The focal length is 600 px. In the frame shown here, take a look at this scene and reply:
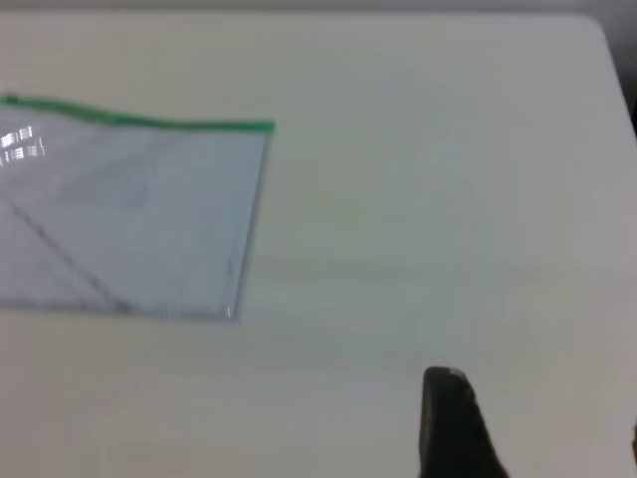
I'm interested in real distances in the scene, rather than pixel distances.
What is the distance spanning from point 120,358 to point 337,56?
0.413 metres

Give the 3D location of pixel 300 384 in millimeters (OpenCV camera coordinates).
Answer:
(-11, 116, 499)

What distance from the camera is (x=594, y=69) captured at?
2.215ft

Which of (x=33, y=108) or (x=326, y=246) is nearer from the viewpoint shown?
(x=326, y=246)

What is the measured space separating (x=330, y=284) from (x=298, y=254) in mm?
44

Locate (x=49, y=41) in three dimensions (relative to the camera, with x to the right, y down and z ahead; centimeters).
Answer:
(-31.7, -24.4, 73.6)

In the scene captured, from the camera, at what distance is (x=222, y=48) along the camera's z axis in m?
0.717

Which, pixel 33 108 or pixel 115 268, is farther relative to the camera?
pixel 33 108

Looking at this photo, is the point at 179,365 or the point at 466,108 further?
the point at 466,108

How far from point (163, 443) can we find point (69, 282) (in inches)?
6.97

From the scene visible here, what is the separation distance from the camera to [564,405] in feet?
1.578

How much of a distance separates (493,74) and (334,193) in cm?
23.9

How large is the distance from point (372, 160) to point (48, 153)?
338mm

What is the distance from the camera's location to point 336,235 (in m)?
0.571

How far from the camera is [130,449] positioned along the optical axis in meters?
0.478

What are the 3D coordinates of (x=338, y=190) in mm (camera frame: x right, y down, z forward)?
(26, -53, 599)

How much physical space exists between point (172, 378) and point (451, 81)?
43.2 cm

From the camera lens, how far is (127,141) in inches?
25.31

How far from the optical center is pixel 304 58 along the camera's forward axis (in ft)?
2.309

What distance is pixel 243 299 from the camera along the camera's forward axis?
1.771 feet

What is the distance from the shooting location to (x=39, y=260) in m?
0.568
